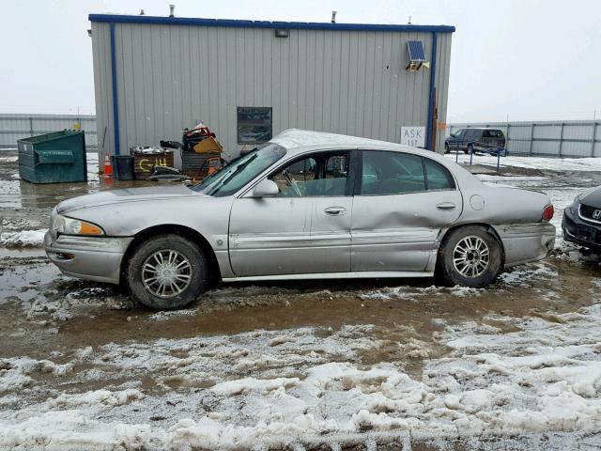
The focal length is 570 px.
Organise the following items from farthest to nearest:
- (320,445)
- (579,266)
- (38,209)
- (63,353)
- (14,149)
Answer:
1. (14,149)
2. (38,209)
3. (579,266)
4. (63,353)
5. (320,445)

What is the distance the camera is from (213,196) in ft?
16.9

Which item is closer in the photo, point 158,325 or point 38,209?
point 158,325

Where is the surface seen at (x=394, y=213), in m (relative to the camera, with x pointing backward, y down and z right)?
(-5.33, -0.11, 0.88)

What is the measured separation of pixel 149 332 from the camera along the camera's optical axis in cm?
440

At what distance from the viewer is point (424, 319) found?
4.75 m

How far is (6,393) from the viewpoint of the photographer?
3359 millimetres

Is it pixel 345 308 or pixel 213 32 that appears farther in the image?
pixel 213 32

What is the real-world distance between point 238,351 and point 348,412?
1.10 metres

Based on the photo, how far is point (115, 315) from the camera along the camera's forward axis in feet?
15.7

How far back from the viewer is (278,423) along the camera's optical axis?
3008mm

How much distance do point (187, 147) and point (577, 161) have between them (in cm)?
2104

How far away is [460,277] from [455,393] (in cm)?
230

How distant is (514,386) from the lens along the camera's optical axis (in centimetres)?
349

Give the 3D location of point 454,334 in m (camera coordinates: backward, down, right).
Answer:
(-4.43, 0.85, 1.20)

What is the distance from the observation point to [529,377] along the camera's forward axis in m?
3.60

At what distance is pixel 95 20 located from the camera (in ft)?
49.2

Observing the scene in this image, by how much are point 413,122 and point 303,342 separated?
45.4ft

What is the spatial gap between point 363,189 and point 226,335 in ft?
6.36

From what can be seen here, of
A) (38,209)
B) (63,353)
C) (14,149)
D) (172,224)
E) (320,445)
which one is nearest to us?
(320,445)

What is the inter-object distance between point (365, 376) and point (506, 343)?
50.9 inches

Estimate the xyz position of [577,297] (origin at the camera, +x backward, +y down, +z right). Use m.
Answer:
(-5.49, 0.69, 2.68)

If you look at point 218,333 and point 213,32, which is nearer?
point 218,333
